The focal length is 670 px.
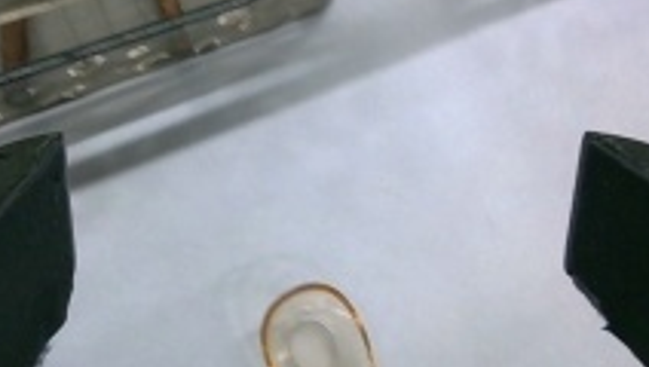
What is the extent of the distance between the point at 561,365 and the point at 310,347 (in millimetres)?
75

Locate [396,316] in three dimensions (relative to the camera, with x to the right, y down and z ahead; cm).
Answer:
(1.9, 3.7, 19.2)

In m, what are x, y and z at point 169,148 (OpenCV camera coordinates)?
(-0.044, -0.010, 0.185)

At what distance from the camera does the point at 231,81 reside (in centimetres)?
19.4

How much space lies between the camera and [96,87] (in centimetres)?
17.5

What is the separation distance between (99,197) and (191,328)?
0.043m

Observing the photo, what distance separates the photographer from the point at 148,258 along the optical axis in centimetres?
17.6

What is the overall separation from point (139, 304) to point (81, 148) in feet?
0.149

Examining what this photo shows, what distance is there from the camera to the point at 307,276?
7.38 inches

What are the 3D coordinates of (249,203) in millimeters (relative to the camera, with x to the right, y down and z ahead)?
(-22, 5, 187)

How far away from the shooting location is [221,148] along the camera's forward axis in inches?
7.44

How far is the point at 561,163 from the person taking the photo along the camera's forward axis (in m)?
0.218

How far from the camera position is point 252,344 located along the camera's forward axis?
179 mm

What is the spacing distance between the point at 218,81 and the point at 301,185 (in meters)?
0.039

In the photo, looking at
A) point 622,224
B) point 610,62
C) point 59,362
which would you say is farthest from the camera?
point 610,62

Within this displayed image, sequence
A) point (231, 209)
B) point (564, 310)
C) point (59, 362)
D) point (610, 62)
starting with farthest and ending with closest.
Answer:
point (610, 62) → point (564, 310) → point (231, 209) → point (59, 362)

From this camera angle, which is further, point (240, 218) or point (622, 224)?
point (240, 218)

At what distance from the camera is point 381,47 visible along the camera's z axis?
8.29 inches

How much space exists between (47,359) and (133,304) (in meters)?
0.024

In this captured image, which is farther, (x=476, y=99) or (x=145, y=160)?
(x=476, y=99)

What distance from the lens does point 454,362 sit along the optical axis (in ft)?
0.634

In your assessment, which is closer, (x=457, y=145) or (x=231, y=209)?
(x=231, y=209)
